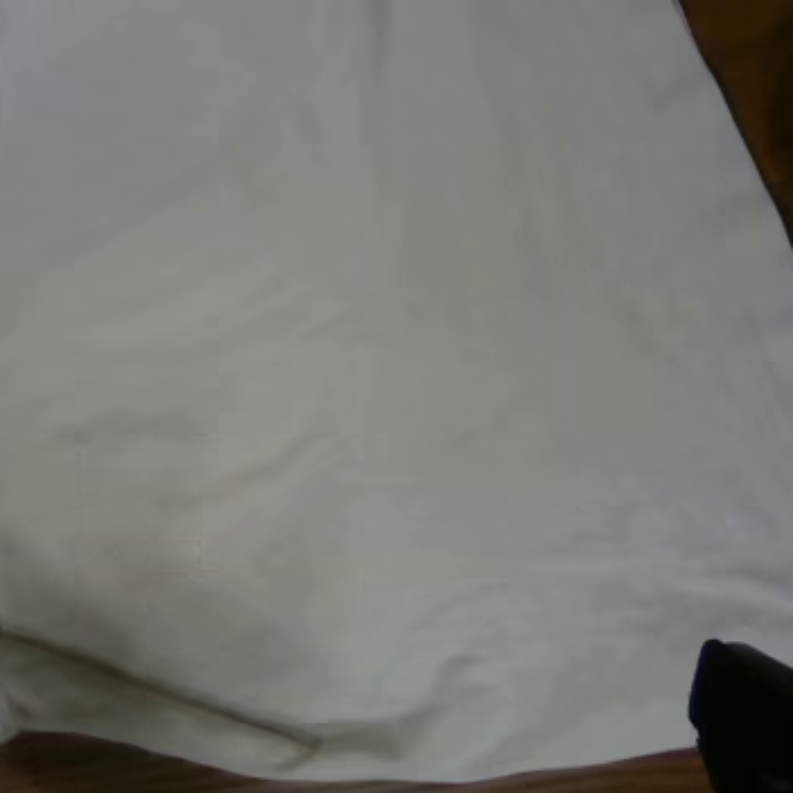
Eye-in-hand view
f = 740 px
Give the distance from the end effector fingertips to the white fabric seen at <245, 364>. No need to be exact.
Approximately 26 centimetres.
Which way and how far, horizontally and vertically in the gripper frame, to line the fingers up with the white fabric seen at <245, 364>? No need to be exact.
5 centimetres left, 5 centimetres down.
